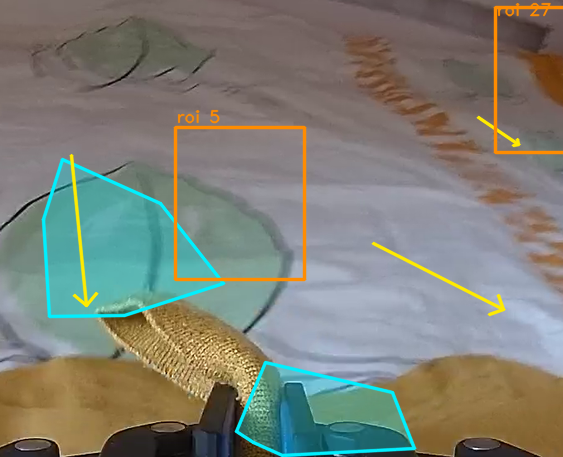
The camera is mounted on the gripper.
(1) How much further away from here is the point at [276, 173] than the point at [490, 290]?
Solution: Roughly 107 millimeters
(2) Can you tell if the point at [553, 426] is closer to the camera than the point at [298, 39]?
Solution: Yes
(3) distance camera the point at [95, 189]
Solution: Roughly 543 millimeters
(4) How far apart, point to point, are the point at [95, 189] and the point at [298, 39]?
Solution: Roughly 655 millimeters
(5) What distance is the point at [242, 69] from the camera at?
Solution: Roughly 903 millimeters
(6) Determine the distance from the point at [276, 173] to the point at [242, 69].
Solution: Roughly 326 millimeters
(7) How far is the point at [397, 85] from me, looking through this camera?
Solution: Roughly 1031 millimeters
